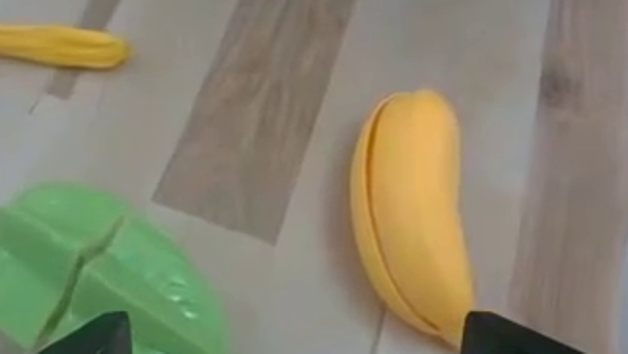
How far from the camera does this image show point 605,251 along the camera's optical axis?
258 millimetres

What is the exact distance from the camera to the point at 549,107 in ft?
0.936

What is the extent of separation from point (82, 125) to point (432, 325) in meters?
0.141

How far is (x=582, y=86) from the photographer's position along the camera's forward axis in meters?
0.297

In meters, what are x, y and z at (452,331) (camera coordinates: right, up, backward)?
(0.045, -0.051, -0.211)

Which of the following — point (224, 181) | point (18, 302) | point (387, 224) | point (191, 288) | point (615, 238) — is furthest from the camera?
point (615, 238)

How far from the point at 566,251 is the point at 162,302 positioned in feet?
0.528

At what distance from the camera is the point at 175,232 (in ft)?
0.705

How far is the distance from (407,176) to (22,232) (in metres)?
0.121

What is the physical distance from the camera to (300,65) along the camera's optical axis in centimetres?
26.2

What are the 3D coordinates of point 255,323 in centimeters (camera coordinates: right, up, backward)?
(-2.0, -4.9, -20.7)

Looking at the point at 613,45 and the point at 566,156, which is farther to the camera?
the point at 613,45

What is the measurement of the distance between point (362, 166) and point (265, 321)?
0.062m

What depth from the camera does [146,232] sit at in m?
0.182

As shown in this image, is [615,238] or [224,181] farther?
[615,238]

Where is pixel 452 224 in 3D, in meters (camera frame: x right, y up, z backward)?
(0.045, -0.016, -0.214)

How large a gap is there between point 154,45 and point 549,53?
0.175 m

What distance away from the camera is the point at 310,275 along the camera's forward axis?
221 mm

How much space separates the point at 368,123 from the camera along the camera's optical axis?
0.233m

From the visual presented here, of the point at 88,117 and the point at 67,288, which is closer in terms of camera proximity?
the point at 67,288

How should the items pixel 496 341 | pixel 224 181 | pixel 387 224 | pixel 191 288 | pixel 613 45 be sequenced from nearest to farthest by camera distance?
pixel 496 341 → pixel 191 288 → pixel 387 224 → pixel 224 181 → pixel 613 45

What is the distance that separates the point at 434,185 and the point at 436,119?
2.7 centimetres

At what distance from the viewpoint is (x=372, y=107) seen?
26.1cm
